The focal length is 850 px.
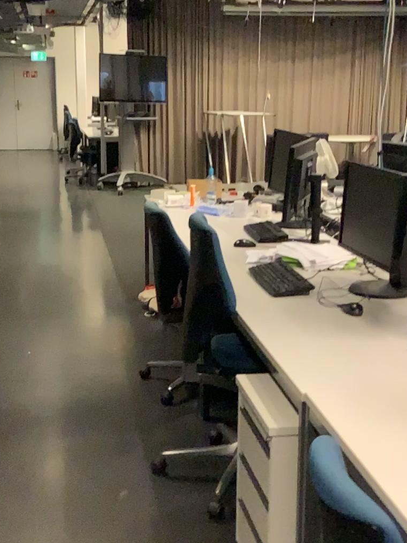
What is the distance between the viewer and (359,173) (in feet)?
10.8

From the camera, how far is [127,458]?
3.53 metres

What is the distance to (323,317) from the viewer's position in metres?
2.96

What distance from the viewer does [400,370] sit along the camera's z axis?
8.02 ft

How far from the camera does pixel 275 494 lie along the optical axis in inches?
95.8

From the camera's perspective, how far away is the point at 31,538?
2.88 m

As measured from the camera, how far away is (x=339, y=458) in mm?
1688

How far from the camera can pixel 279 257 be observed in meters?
3.94
